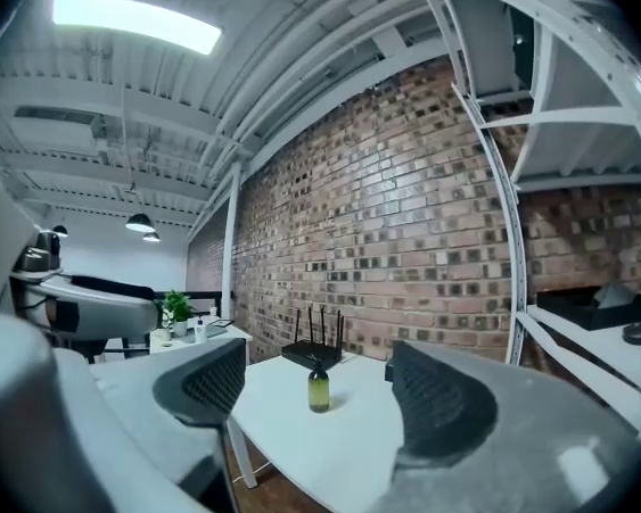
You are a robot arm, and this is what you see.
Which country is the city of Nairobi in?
Nairobi is in Kenya.

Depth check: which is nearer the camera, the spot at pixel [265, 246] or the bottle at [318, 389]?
the bottle at [318, 389]

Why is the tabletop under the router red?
The tabletop under the router is white, not red.

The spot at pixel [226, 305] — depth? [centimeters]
around 161.9 centimetres

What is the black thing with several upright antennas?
A Wi-Fi router.

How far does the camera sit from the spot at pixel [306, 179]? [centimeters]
around 115.9 centimetres

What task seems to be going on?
The gripper seems to be reaching toward a small bottle on a white table, perhaps to pick it up.

